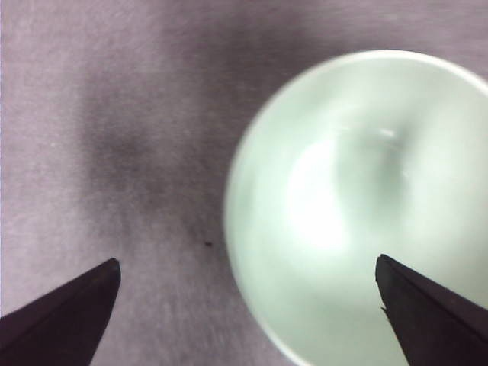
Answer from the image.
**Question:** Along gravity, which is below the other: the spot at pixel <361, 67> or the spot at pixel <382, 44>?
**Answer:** the spot at pixel <382, 44>

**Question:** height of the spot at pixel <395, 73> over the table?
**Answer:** roughly 4.6cm

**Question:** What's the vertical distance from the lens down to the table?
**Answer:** roughly 19.8cm

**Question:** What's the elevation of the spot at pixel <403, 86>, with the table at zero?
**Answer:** roughly 3.9cm

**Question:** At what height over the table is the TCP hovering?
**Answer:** roughly 7.3cm

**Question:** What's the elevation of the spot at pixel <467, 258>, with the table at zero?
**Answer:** roughly 2.7cm

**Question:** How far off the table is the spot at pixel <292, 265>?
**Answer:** roughly 1.6cm

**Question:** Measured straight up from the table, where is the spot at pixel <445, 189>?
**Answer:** roughly 1.7cm

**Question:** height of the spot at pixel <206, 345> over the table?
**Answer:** roughly 0.0cm

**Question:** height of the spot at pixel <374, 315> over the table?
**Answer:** roughly 2.3cm

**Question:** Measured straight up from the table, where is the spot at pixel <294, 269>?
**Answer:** roughly 1.7cm

